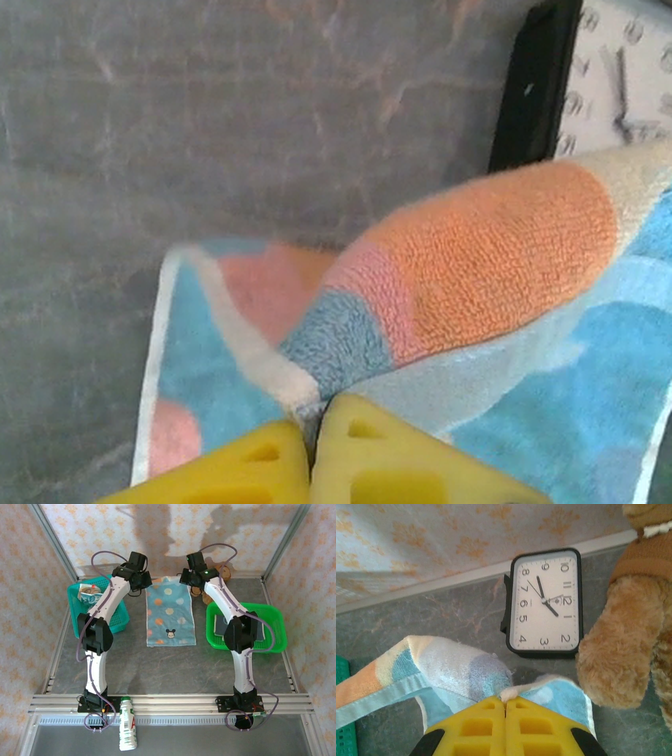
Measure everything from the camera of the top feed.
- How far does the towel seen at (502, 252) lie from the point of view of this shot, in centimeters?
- 12.7 centimeters
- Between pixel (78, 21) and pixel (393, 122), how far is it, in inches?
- 6.2 inches
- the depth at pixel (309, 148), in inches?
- 11.7 inches
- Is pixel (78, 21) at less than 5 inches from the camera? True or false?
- false
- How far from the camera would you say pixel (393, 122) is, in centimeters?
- 31.4 centimeters
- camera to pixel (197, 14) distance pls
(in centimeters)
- 28.3 centimeters
